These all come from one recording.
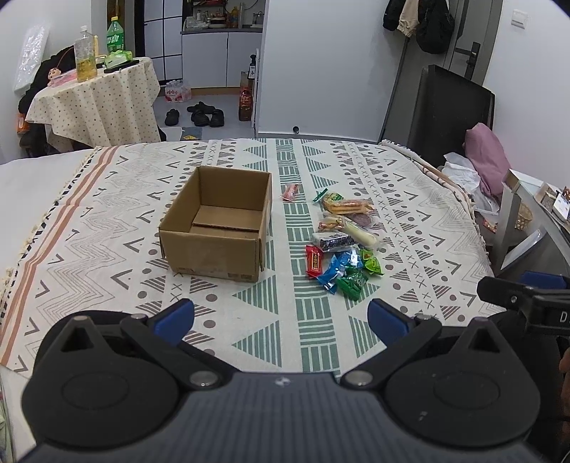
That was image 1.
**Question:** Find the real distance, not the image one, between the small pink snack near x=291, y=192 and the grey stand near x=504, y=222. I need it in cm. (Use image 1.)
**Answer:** Approx. 56 cm

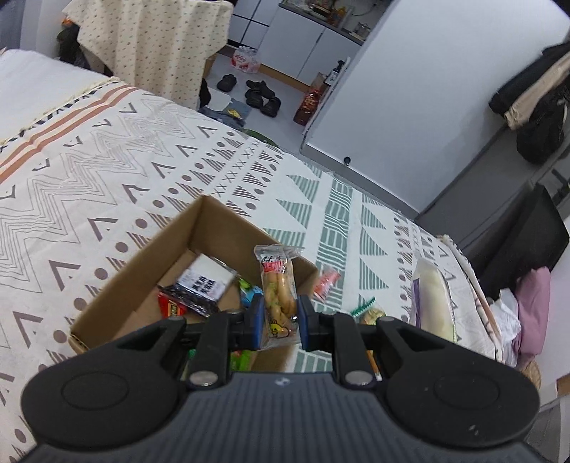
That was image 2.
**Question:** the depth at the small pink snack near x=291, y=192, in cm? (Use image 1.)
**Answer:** Approx. 60 cm

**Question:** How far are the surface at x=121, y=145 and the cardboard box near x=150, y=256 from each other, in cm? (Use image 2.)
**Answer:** Approx. 31 cm

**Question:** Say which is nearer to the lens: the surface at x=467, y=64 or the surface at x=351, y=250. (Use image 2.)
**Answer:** The surface at x=351, y=250

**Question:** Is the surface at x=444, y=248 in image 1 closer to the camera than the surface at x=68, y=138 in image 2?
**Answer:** No

